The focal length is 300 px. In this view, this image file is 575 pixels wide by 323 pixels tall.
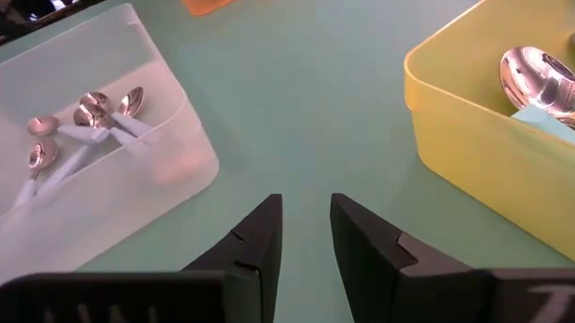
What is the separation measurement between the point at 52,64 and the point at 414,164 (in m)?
0.378

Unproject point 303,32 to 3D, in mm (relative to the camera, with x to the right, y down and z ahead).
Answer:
(16, -130, 302)

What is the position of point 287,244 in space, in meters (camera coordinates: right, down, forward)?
(0.000, 0.045, 0.165)

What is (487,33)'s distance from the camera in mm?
184

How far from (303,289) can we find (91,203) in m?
0.130

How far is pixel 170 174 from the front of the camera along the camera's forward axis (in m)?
0.189

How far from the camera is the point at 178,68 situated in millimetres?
329

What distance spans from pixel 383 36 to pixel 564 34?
0.390ft

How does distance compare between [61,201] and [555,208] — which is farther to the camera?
[61,201]

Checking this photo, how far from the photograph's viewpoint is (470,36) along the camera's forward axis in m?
0.177

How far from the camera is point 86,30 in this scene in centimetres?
31.6

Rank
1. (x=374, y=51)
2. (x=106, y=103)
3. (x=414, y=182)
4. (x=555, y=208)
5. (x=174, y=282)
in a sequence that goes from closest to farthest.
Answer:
(x=174, y=282), (x=555, y=208), (x=414, y=182), (x=374, y=51), (x=106, y=103)

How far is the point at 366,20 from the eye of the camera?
0.283 m

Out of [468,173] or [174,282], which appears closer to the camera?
[174,282]

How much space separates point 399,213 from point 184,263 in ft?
0.407

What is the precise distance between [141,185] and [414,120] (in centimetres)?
16.1

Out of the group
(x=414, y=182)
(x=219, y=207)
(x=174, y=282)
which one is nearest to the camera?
(x=174, y=282)

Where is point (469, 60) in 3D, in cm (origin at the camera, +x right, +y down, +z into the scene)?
(11.2, -6.3, 18.6)

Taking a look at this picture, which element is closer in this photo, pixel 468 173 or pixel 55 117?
pixel 468 173

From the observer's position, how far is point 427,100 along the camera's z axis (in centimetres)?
13.7

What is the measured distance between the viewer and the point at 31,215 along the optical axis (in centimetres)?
16.1

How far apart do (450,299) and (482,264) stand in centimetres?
11.1

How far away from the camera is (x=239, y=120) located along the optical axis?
0.798ft
